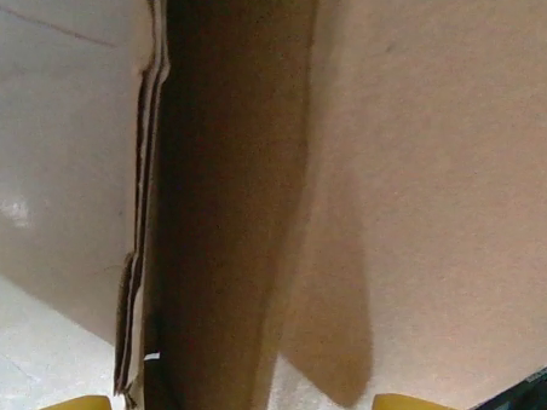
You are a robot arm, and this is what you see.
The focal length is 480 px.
1. From where this photo was taken, how far away is pixel (x=126, y=238)? Round it.
11 centimetres
2. What is the direct line distance between pixel (x=144, y=267) and pixel (x=62, y=324)? Round it.
2 centimetres
3. What is the distance between pixel (x=497, y=404) and pixel (x=107, y=249), measured point to point? Round it.
32 centimetres
4. What's the camera depth reading for pixel (x=107, y=249)? Round it.
10 centimetres
5. Find how much deeper pixel (x=497, y=404) is than pixel (x=62, y=324) in this image. Round it.
22 centimetres
6. Can you tell how far pixel (x=159, y=98) is from the camera? Round it.
10 centimetres
7. what is distance of pixel (x=111, y=200) to the camera
Round it.
10 centimetres
